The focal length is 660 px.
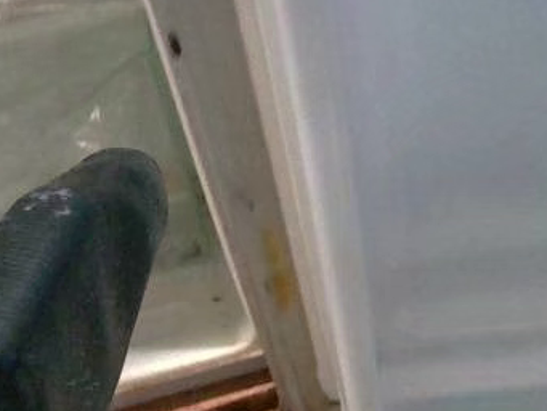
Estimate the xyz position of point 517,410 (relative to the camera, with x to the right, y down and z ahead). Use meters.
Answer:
(0.096, 0.081, 0.259)

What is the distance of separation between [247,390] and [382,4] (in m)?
0.369

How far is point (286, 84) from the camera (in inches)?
6.05

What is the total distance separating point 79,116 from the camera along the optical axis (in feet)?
1.332

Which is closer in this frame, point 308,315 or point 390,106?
point 390,106

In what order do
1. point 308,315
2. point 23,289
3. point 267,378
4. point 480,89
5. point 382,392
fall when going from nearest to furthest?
point 23,289 → point 480,89 → point 382,392 → point 308,315 → point 267,378

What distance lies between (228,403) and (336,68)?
0.364 metres

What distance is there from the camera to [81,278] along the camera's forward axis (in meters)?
0.072

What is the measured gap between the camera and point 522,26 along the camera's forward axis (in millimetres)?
153

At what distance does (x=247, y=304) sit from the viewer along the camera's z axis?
35.9 cm

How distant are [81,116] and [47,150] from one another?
0.033 metres

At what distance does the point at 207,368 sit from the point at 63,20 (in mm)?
242

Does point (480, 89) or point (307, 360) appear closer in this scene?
point (480, 89)

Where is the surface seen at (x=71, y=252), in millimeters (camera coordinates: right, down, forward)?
(-21, 5, 71)

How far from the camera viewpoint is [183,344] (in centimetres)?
46.3

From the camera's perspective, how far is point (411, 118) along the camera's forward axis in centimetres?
16.9

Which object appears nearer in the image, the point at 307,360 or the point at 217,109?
the point at 217,109

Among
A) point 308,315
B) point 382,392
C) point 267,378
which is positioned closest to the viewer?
point 382,392

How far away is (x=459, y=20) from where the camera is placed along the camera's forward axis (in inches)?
5.93

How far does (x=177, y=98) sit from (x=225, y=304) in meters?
0.237

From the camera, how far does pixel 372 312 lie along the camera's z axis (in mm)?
218

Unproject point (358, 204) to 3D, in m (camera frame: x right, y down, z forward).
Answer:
(0.024, 0.000, 0.185)
